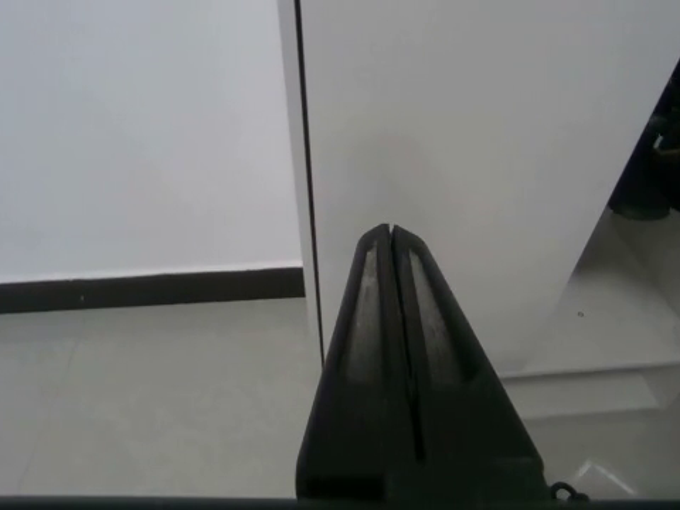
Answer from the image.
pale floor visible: 1
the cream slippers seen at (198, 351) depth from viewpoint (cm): not in frame
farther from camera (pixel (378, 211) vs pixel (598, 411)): pixel (598, 411)
